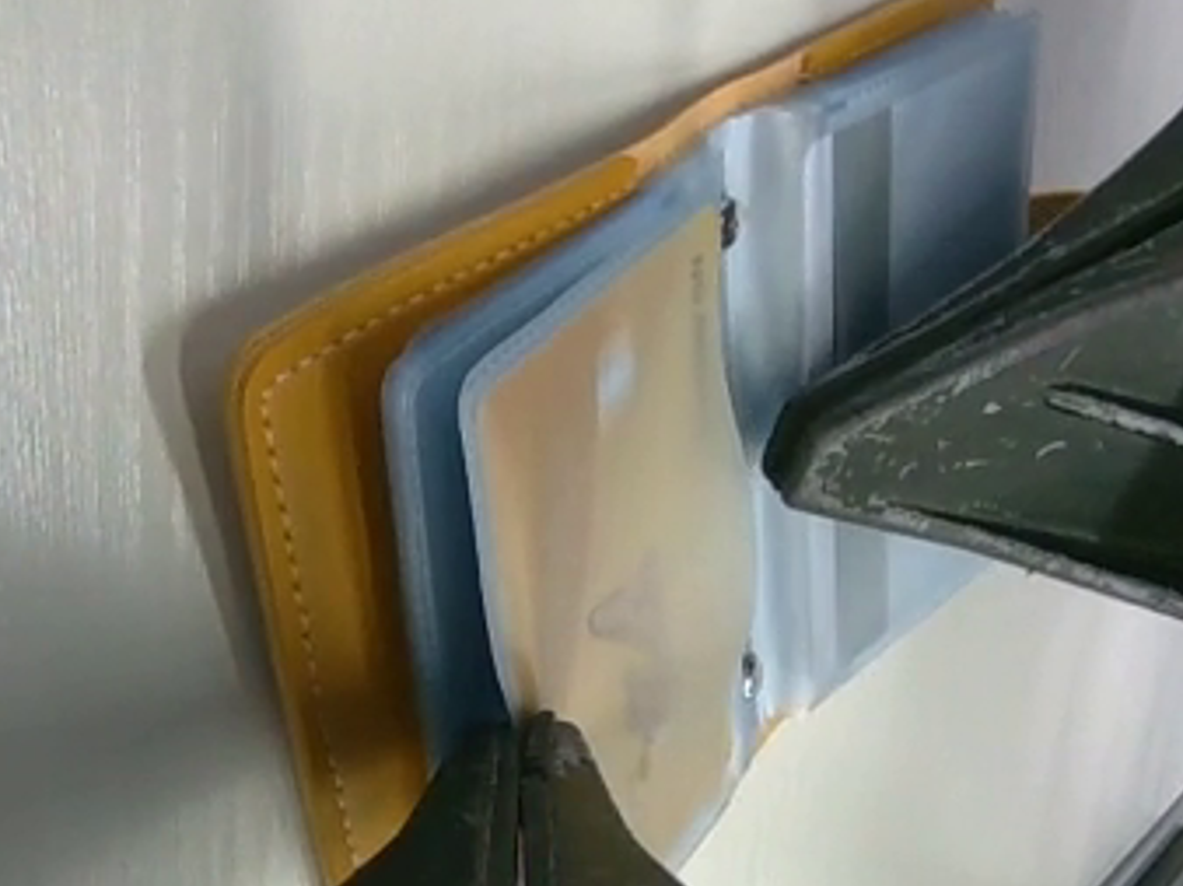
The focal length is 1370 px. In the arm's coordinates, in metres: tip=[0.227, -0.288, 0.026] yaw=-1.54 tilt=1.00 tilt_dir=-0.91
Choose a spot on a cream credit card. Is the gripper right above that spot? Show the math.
Cream credit card: at (607, 530)
Where the gripper would land: (422, 718)
Offset right in the picture: about 0.018 m
Offset up in the picture: about 0.021 m
Picture right, in the arm's axes = (cos(yaw), sin(yaw)) = (cos(-1.54), sin(-1.54)) = (0.031, -1.000)
Picture up, in the arm's axes = (-sin(yaw), cos(yaw)) = (1.000, 0.031)
Move = offset right * picture right + offset up * picture up = 0.018 * (0.031, -1.000) + 0.021 * (1.000, 0.031) = (0.022, -0.017) m
Goal = tip + move = (0.227, -0.288) + (0.022, -0.017) = (0.249, -0.305) m
Length of the move = sqrt(0.022^2 + (-0.017)^2) = 0.028 m
Lined up (within 0.02 m)? 0.028 >= 0.02, so no
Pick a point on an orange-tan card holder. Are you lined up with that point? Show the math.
Orange-tan card holder: at (316, 530)
Where the gripper would land: (422, 718)
Offset right in the picture: about -0.018 m
Offset up in the picture: about 0.029 m
Picture right, in the arm's axes = (cos(yaw), sin(yaw)) = (cos(-1.54), sin(-1.54)) = (0.031, -1.000)
Picture up, in the arm's axes = (-sin(yaw), cos(yaw)) = (1.000, 0.031)
Move = offset right * picture right + offset up * picture up = -0.018 * (0.031, -1.000) + 0.029 * (1.000, 0.031) = (0.028, 0.019) m
Goal = tip + move = (0.227, -0.288) + (0.028, 0.019) = (0.255, -0.269) m
Length of the move = sqrt(0.028^2 + 0.019^2) = 0.034 m
Lined up (within 0.02 m)? 0.034 >= 0.02, so no
